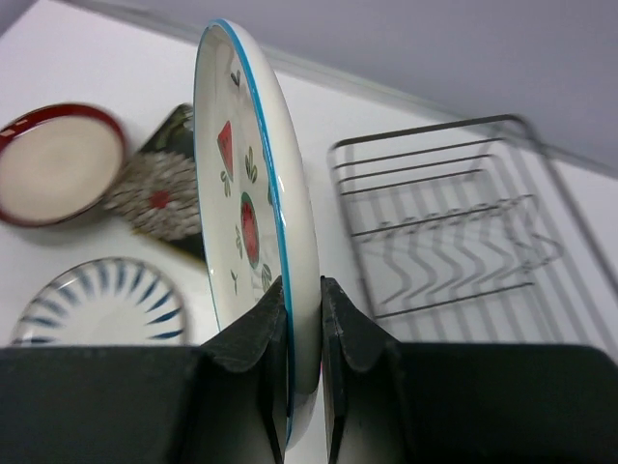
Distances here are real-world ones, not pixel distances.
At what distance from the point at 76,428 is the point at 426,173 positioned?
0.555 meters

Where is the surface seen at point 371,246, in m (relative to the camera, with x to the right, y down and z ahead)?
(0.086, 0.020, 0.501)

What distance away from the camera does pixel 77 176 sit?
0.519m

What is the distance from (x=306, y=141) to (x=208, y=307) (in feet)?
0.903

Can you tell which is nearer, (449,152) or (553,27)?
(553,27)

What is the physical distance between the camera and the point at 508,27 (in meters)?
0.470

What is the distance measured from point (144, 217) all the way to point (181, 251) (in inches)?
2.56

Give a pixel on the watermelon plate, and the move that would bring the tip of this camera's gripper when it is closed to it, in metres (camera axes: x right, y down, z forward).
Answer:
(253,193), offset (-0.026, -0.039, 0.040)

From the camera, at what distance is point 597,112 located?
0.519 meters

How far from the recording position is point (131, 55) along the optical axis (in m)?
0.638

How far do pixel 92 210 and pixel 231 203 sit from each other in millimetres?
386

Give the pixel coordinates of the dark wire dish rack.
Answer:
(454, 222)

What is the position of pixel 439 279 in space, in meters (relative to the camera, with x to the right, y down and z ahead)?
(0.169, 0.062, 0.480)

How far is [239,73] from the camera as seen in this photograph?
0.178m

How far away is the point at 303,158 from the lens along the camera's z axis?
1.818ft

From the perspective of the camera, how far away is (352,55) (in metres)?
0.614

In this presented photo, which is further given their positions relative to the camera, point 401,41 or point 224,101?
point 401,41

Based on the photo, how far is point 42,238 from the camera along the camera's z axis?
1.670 feet

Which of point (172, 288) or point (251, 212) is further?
point (172, 288)
